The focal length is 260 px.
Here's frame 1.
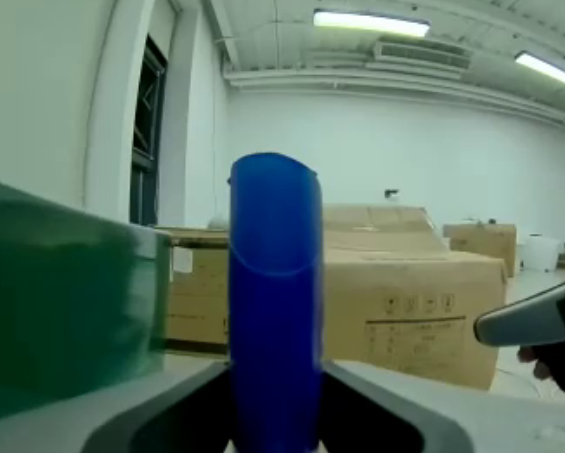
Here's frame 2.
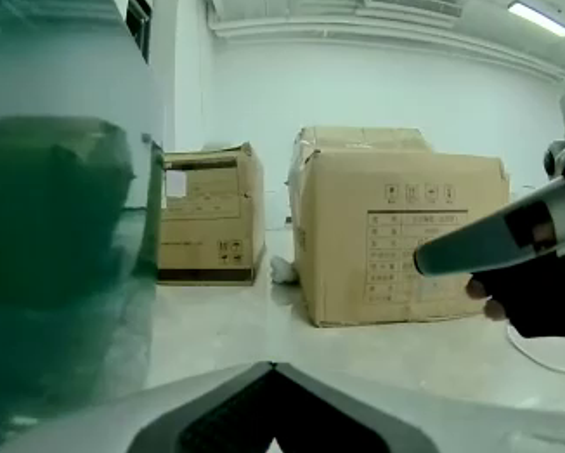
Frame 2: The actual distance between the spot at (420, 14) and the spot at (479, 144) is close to 6.1 feet.
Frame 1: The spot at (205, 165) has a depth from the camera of 7.5 feet.
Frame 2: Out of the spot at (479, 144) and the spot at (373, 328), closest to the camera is the spot at (373, 328).
